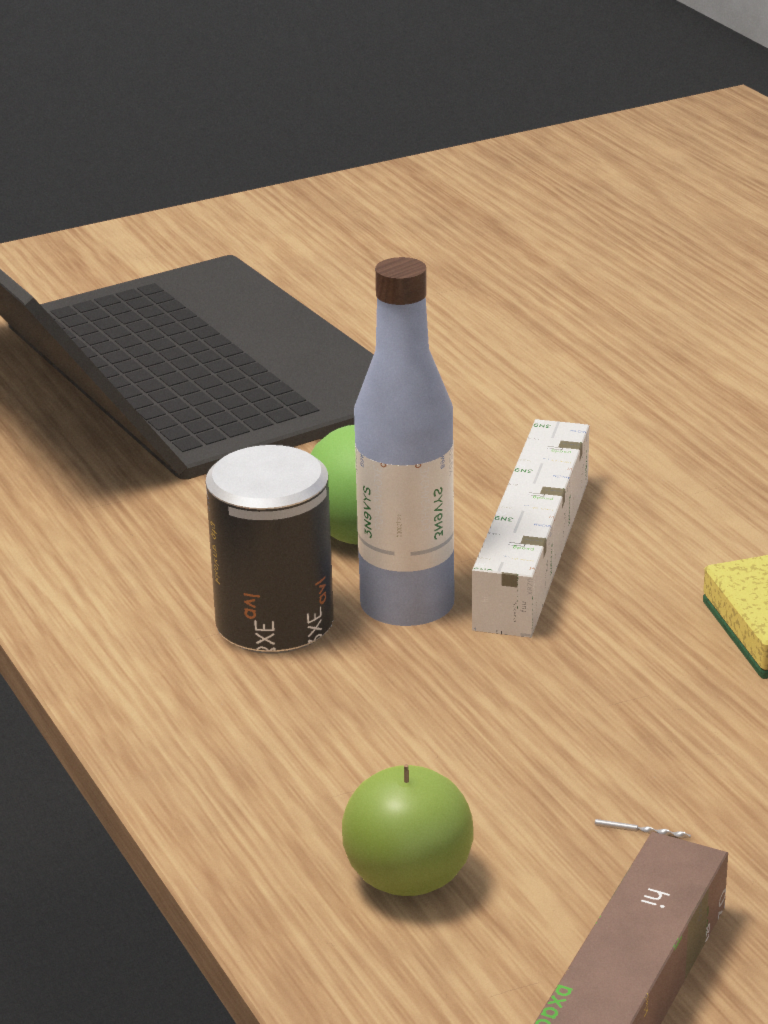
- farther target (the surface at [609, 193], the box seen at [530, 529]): The surface at [609, 193]
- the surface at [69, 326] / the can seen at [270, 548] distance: 0.48 metres
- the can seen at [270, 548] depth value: 1.39 metres
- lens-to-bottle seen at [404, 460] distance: 1.40 metres
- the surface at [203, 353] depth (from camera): 1.77 metres
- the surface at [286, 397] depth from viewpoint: 1.70 metres
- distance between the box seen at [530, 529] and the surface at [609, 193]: 0.66 metres
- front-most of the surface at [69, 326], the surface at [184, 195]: The surface at [69, 326]
